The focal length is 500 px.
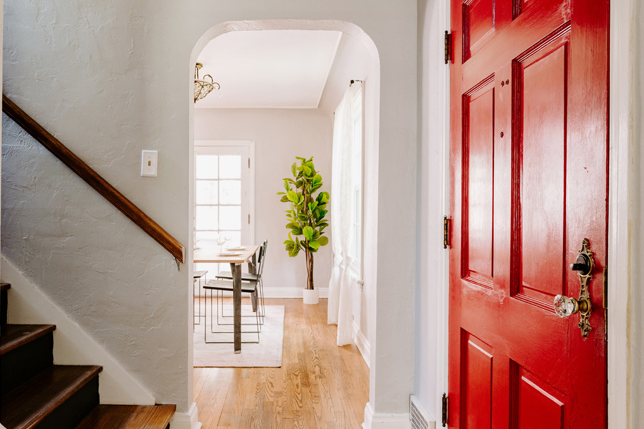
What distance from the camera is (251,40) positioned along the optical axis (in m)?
4.13

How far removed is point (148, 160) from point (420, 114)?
1.30m

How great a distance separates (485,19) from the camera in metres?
1.73

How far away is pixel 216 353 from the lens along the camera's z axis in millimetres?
3957

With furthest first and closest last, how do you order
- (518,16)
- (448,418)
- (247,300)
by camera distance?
(247,300) → (448,418) → (518,16)

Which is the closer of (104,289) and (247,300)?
(104,289)

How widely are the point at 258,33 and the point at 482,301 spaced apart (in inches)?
119

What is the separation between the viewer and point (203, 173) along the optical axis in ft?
22.1

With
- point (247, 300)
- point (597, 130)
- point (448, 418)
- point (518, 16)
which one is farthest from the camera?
point (247, 300)

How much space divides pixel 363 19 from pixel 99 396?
2.22 metres

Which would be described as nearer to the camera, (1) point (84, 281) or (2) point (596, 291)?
(2) point (596, 291)

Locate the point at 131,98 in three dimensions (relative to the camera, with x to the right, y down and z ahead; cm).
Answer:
(-92, -56, 234)

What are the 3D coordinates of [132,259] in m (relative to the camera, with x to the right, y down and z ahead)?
(-0.92, 0.22, 2.34)

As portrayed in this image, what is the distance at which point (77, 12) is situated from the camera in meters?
2.33

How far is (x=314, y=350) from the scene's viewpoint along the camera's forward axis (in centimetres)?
415

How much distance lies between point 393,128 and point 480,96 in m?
0.73

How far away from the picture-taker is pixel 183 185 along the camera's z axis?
2357 millimetres

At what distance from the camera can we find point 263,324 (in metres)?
5.00

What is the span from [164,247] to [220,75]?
332 centimetres

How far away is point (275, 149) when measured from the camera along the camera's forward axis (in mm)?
6748

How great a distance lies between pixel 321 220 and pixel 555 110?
5.11 metres

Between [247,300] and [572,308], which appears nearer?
[572,308]

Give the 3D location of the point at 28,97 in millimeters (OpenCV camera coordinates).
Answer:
(-1426, -569, 2331)
